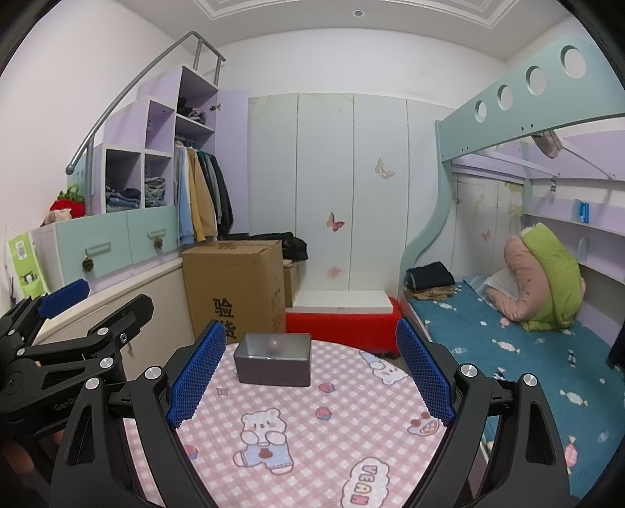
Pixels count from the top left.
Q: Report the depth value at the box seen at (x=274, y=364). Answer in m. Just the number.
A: 0.41
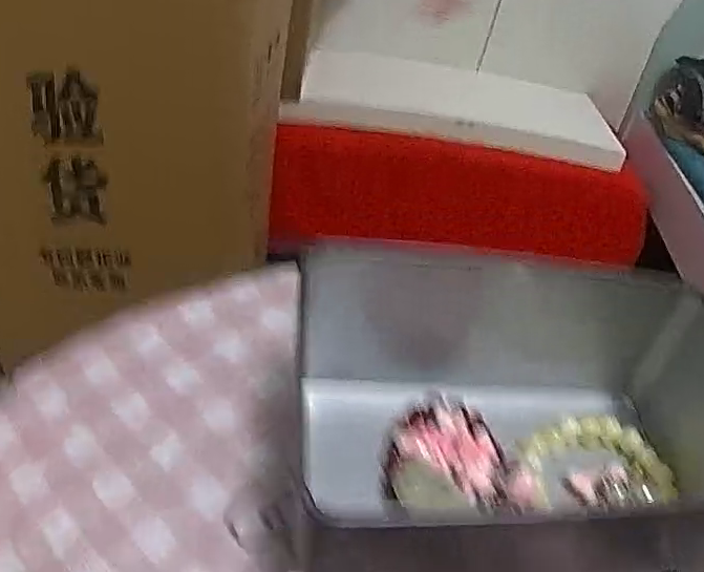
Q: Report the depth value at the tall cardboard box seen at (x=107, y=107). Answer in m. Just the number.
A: 0.74
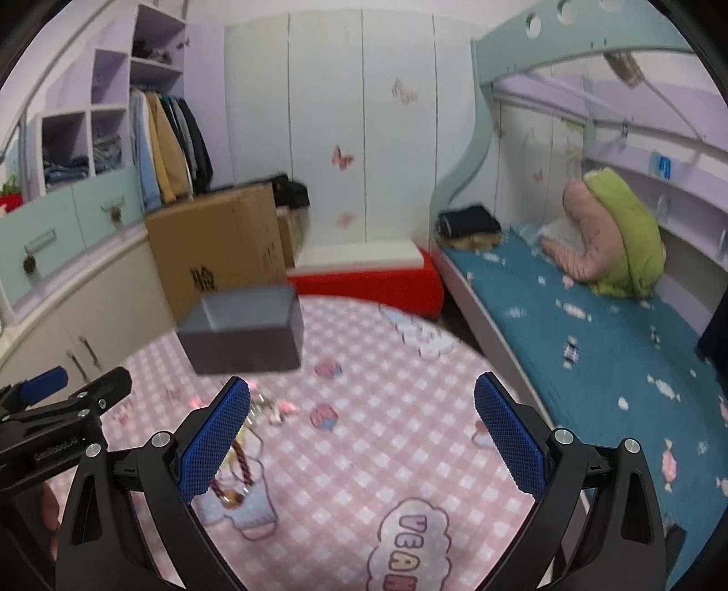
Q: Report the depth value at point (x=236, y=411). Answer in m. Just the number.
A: 0.10
